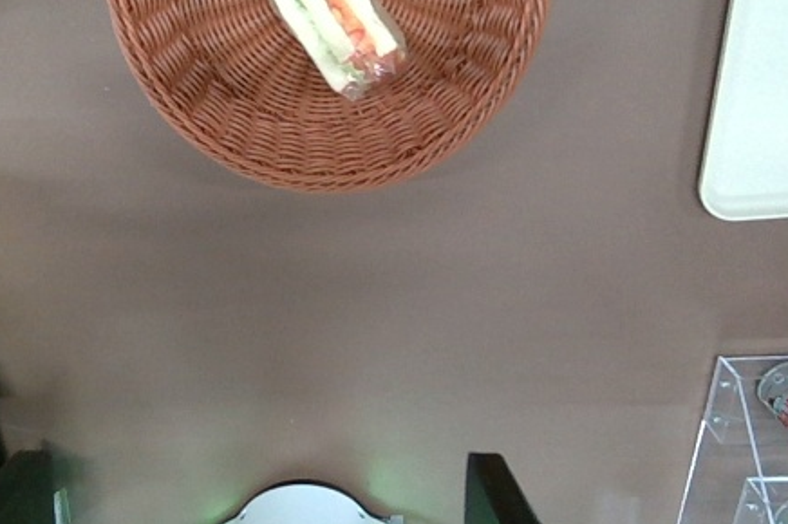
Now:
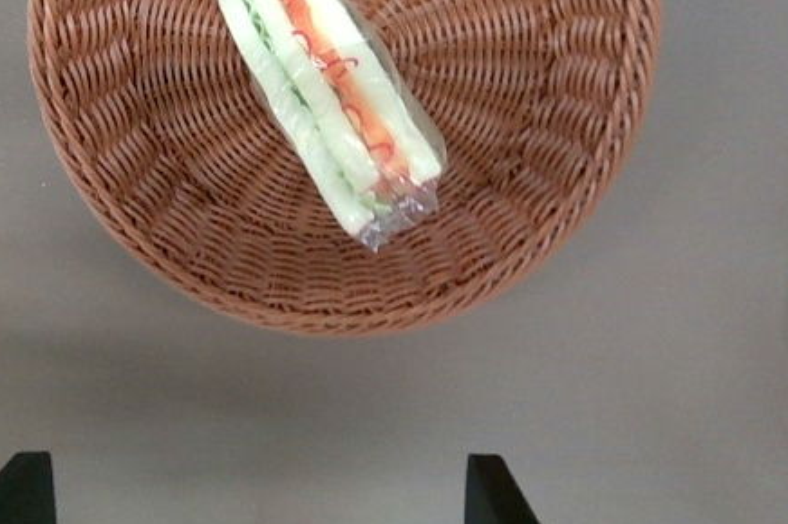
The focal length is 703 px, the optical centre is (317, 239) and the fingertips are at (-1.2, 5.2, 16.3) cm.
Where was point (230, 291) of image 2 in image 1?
[251, 159]
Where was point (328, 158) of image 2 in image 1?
[320, 41]
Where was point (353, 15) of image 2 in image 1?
out of view
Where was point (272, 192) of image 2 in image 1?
[280, 87]
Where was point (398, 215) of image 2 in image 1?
[369, 77]
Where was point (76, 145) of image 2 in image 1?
[138, 48]
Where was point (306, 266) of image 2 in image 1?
[307, 143]
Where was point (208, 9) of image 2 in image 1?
out of view
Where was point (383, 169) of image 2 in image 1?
[357, 46]
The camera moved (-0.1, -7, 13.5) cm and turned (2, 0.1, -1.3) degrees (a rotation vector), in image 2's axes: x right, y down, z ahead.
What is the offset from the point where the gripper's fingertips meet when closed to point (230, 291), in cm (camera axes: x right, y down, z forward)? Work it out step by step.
Match in image 1: (251, 159)
Lens distortion: small
With the camera's turn undone = (251, 159) rotated by (-2, -0.1, 1.3) degrees = (252, 182)
Shift in y = 182 - 291 = -109 px
Pixels from centre = 182 - 239 = -57 px
Depth = (focal length * move down - pixels from centre * move ahead) / shift = (703 * (-7) - (-57) * 13.5) / (-109) = (-4921 - (-769.5)) / (-109) = -4151.5 / (-109) = 38.1 cm
Right of the camera = (x - centre x) * depth / focal length = (230 - 317) * 38.1 / 703 = -4.7 cm
Down from the camera = (y - centre y) * depth / focal length = (291 - 239) * 38.1 / 703 = 2.8 cm
Offset = (right, down, depth) - fingertips = (-4.7, 2.8, 38.1) - (-1.2, 5.2, 16.3) = (-3.5, -2.4, 21.8) cm
If I closed now, would that point be between the fingertips? no
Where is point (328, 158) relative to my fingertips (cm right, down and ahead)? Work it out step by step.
Match in image 1: (320, 41)
Lens distortion: small
With the camera's turn undone = (320, 41) rotated by (-2, -0.1, 1.3) degrees = (323, 67)
Shift in y = 67 - 158 = -91 px
Pixels from centre = 67 - 239 = -172 px
Depth = (focal length * move down - pixels from centre * move ahead) / shift = (703 * (-7) - (-172) * 13.5) / (-91) = (-4921 - (-2322)) / (-91) = -2599 / (-91) = 28.6 cm
Right of the camera = (x - centre x) * depth / focal length = (328 - 317) * 28.6 / 703 = 0.4 cm
Down from the camera = (y - centre y) * depth / focal length = (158 - 239) * 28.6 / 703 = -3.3 cm
Offset = (right, down, depth) - fingertips = (0.4, -3.3, 28.6) - (-1.2, 5.2, 16.3) = (1.6, -8.5, 12.3) cm
If I closed now, would that point be between the fingertips? no
